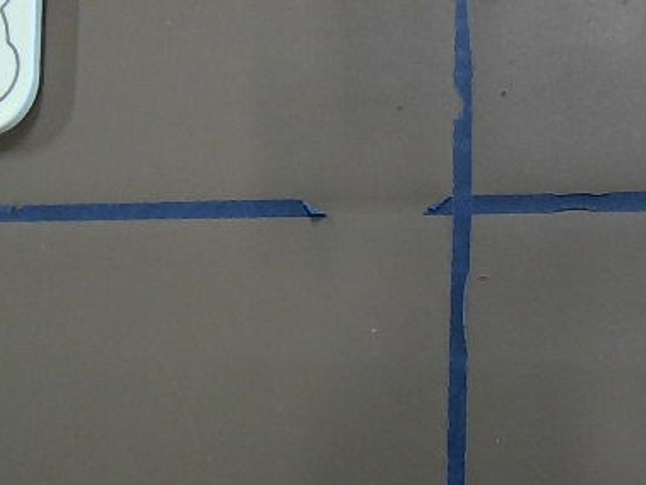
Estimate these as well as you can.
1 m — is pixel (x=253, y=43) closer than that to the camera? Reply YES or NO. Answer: YES
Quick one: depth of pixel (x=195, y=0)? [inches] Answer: 18.2
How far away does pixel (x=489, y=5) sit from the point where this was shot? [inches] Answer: 16.2
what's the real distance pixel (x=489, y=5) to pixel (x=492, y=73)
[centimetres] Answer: 3.6
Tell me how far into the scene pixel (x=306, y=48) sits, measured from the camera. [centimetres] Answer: 44.0
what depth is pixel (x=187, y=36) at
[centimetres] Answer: 46.2
